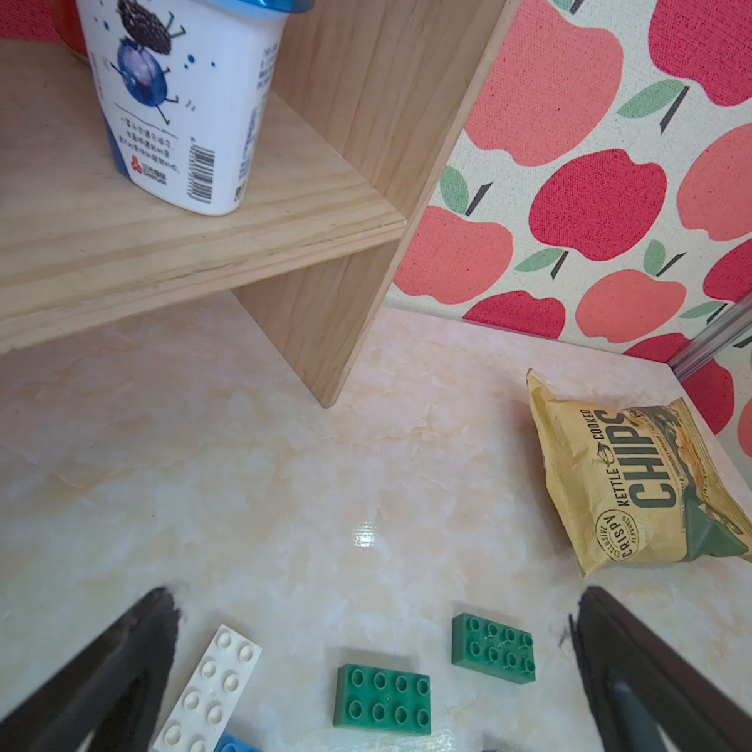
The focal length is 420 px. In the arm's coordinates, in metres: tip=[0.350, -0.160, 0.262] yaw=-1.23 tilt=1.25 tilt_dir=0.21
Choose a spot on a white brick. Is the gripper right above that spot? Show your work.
White brick: pixel (209, 690)
Going straight down, the gripper lands at: (239, 724)
Error right in the picture ~ -0.023 m
Error up in the picture ~ 0.012 m
Picture right, in the arm's axes = (cos(yaw), sin(yaw)) = (cos(-1.23), sin(-1.23)) = (0.334, -0.942)
Picture up, in the arm's axes = (-sin(yaw), cos(yaw)) = (0.942, 0.334)
Move = error right * picture right + error up * picture up = -0.023 * (0.334, -0.942) + 0.012 * (0.942, 0.334) = (0.004, 0.026) m
New position = tip + move = (0.350, -0.160) + (0.004, 0.026) = (0.354, -0.134) m
Length of the move = sqrt(0.004**2 + 0.026**2) = 0.026 m
Lined up (within 0.02 m)? 0.026 >= 0.02, so no
